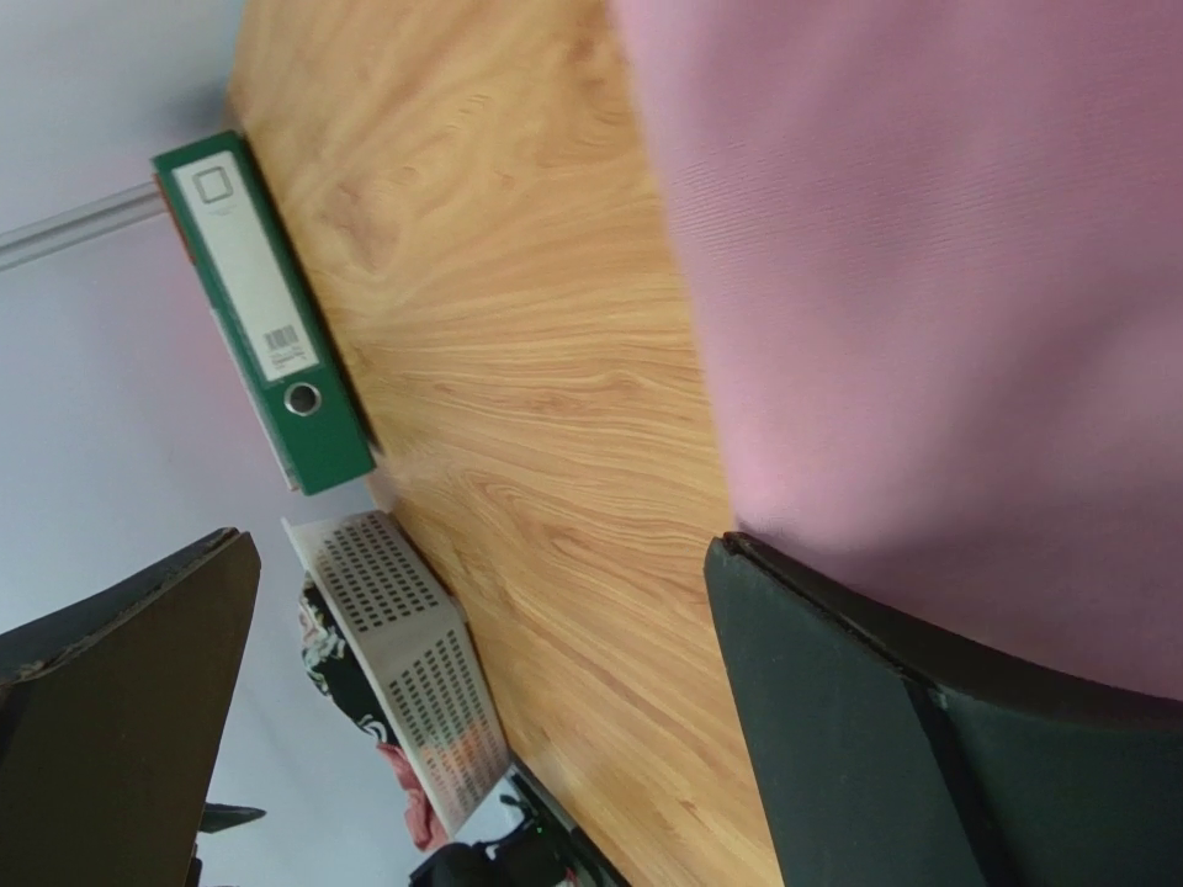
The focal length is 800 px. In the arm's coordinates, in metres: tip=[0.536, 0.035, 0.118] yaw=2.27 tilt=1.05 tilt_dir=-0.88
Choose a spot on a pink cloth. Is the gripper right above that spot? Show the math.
Pink cloth: at (1041, 217)
Spot straight below the gripper: (849, 352)
Gap right in the image ≈ 0.030 m
Gap up in the image ≈ 0.060 m
Image right, in the arm's axes = (cos(yaw), sin(yaw)) = (cos(2.27), sin(2.27)) = (-0.644, 0.765)
Image up, in the arm's axes = (-sin(yaw), cos(yaw)) = (-0.765, -0.644)
Move = gap right × image right + gap up × image up = 0.030 × (-0.644, 0.765) + 0.060 × (-0.765, -0.644) = (-0.065, -0.016) m
New position = tip + move = (0.536, 0.035) + (-0.065, -0.016) = (0.471, 0.019) m
Distance to move = √((-0.065)² + (-0.016)²) = 0.067 m
Lined up (within 0.02 m)? 0.067 ≥ 0.02, so no
